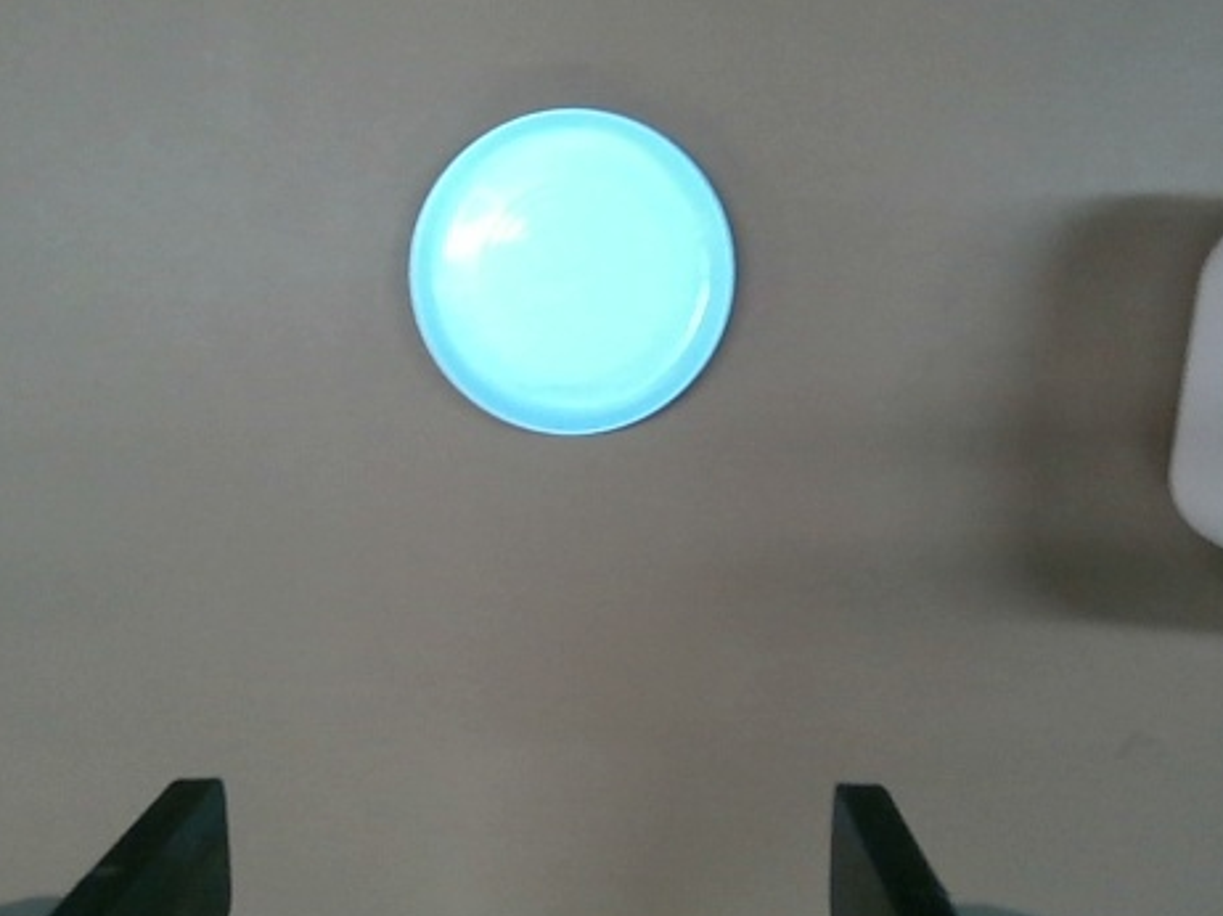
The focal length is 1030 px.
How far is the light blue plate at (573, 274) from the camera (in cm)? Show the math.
True size ≈ 18.7 cm
Edge pixels: (571, 109), (571, 435)
Apparent size = 435 - 109 = 326 px
Depth = focal length · true size / apparent size = 1030 · 18.7 / 326 = 59.1 cm
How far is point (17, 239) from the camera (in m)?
0.619
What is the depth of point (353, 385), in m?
0.625
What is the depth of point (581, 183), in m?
0.594
